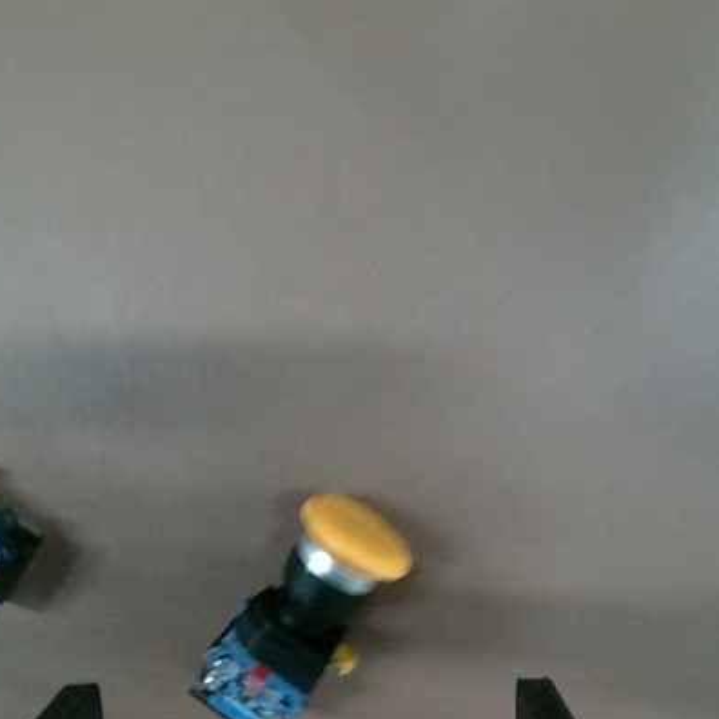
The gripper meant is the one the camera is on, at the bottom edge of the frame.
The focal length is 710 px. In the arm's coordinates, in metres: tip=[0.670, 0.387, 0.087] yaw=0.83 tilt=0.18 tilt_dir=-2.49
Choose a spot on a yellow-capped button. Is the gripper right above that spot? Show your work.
Yellow-capped button: pixel (298, 607)
Spot straight below the gripper: (352, 614)
Gap right in the picture ~ -0.016 m
Gap up in the picture ~ 0.003 m
Picture right, in the arm's axes = (cos(yaw), sin(yaw)) = (cos(0.83), sin(0.83)) = (0.675, 0.738)
Picture up, in the arm's axes = (-sin(yaw), cos(yaw)) = (-0.738, 0.675)
Move = gap right * picture right + gap up * picture up = -0.016 * (0.675, 0.738) + 0.003 * (-0.738, 0.675) = (-0.013, -0.010) m
New position = tip + move = (0.670, 0.387) + (-0.013, -0.010) = (0.657, 0.377) m
Length of the move = sqrt((-0.013)**2 + (-0.010)**2) = 0.016 m
Lined up (within 0.02 m)? 0.016 < 0.02, so yes
